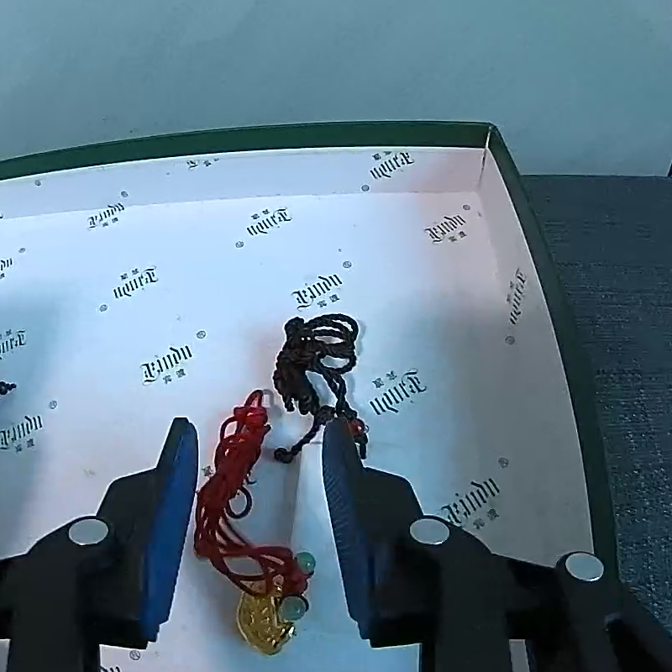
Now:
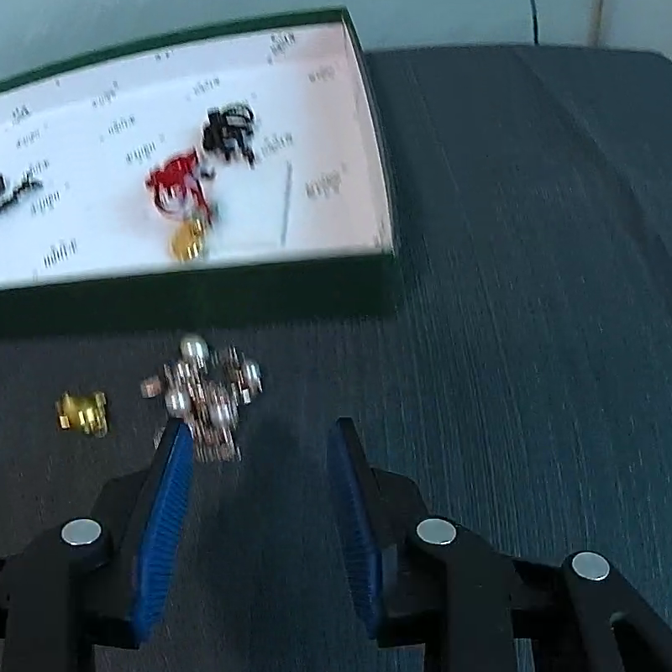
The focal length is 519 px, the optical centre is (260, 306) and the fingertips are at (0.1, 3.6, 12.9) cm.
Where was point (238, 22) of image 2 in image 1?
[327, 128]
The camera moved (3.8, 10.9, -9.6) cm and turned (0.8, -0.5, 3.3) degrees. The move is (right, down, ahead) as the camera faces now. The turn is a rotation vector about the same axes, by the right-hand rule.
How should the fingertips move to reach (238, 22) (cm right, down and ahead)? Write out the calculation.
In image 1: (327, 128)
Lens distortion: too large to triangulate
Estimated depth ≈ 29.0 cm
Right of the camera ≈ -1.4 cm
Down from the camera ≈ -17.9 cm
From the fingertips = (right, down, depth) - fingertips = (-1.4, -17.9, 29.0) - (0.1, 3.6, 12.9) = (-1.5, -21.5, 16.1) cm
Is that point where the fingertips would close? no
